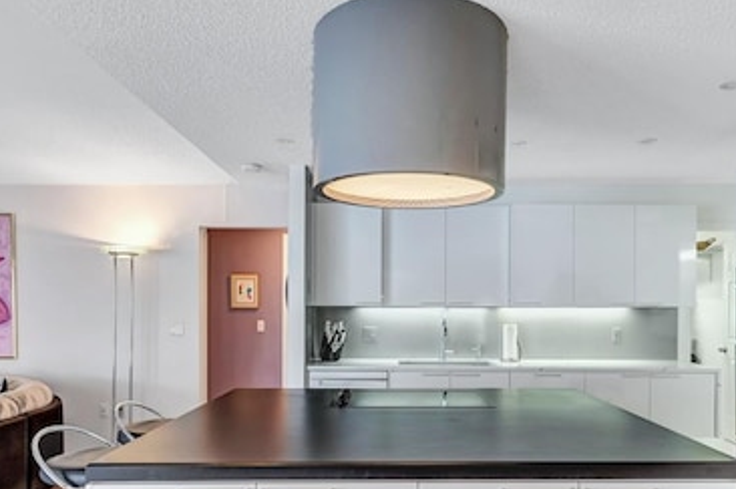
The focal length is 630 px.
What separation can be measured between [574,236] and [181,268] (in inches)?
136

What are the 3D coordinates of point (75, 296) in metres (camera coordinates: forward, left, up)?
(5.85, 2.64, -0.50)

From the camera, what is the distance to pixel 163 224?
5.92 meters

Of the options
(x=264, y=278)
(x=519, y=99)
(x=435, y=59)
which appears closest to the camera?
(x=435, y=59)

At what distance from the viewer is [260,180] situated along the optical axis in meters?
5.19

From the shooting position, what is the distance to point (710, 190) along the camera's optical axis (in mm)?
5178

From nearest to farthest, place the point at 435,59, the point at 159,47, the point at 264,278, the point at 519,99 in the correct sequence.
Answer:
the point at 435,59, the point at 159,47, the point at 519,99, the point at 264,278

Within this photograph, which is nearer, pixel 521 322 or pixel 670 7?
pixel 670 7

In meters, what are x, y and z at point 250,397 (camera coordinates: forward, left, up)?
(3.01, 0.56, -0.74)

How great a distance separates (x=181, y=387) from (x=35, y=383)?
4.05 ft

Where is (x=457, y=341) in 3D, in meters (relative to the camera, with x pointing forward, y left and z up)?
(5.23, -0.76, -0.82)

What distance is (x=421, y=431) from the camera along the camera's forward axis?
6.71ft

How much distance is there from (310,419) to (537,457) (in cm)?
94

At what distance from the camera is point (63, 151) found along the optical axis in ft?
17.2

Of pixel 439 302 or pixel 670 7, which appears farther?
pixel 439 302

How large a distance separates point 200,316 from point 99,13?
3933mm

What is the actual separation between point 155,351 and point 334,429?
4135 millimetres

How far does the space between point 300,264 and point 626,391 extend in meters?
2.59

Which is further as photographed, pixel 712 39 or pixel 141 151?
pixel 141 151

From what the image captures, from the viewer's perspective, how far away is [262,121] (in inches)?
136

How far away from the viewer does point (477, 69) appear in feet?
6.77

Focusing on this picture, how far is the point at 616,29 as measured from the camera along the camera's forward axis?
2.23m

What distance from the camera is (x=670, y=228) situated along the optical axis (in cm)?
490
